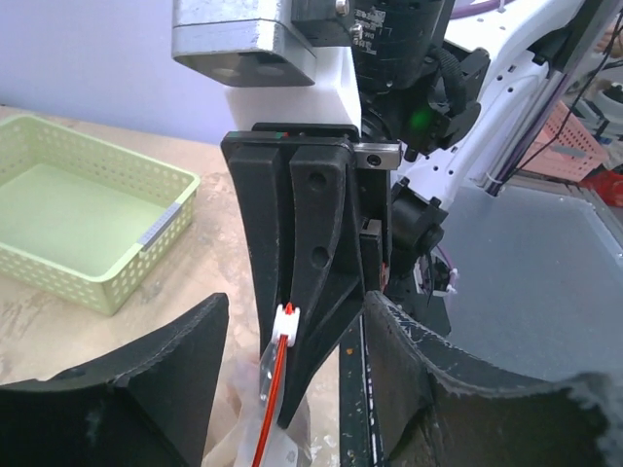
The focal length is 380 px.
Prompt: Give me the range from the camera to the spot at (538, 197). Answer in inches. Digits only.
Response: 32.5

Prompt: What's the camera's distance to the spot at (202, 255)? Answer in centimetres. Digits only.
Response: 53.6

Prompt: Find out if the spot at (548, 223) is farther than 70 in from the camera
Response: no

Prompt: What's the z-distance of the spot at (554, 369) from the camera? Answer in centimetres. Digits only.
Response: 51.3

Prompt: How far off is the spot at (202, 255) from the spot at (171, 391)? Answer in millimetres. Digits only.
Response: 465

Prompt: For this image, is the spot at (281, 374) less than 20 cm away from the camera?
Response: yes

